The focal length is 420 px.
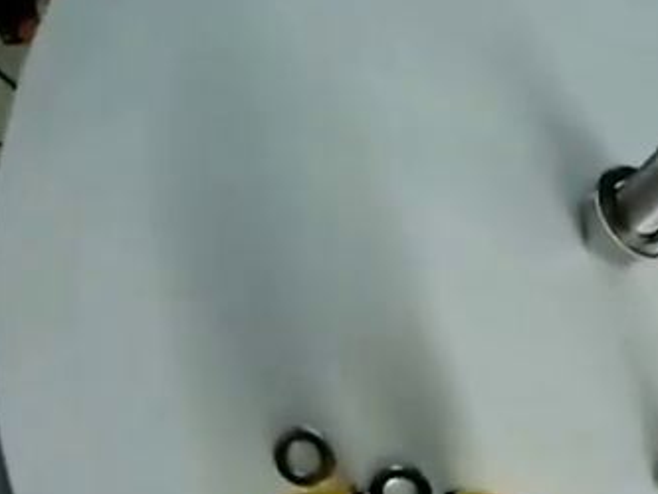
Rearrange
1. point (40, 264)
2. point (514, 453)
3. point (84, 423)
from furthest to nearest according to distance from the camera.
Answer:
point (40, 264) > point (84, 423) > point (514, 453)

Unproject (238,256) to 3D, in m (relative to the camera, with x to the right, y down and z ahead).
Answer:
(-0.032, 0.003, 0.149)

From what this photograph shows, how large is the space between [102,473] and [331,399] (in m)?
0.097

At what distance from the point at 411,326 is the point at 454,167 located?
6.2 cm

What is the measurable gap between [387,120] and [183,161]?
85 millimetres

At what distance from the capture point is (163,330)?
14.3 cm

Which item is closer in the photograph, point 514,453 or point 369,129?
point 514,453

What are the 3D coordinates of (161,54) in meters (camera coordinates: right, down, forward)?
(-0.093, -0.107, 0.201)

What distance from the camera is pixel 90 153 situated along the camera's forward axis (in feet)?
0.602

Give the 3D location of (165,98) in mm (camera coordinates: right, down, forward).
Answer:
(-81, -74, 187)

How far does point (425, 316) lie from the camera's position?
131 millimetres

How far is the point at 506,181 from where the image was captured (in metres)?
0.145

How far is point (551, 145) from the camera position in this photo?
14.8cm

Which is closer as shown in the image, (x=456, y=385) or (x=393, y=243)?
(x=456, y=385)

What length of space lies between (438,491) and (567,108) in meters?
0.161

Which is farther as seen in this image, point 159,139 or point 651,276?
point 159,139

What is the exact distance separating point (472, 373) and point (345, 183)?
0.263 ft

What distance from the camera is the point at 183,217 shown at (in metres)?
0.159

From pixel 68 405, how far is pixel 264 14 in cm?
20.6

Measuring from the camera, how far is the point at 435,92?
16.4 cm

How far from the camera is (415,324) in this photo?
131 mm

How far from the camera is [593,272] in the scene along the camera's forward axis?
0.128 m

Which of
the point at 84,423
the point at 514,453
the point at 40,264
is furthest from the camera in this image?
the point at 40,264
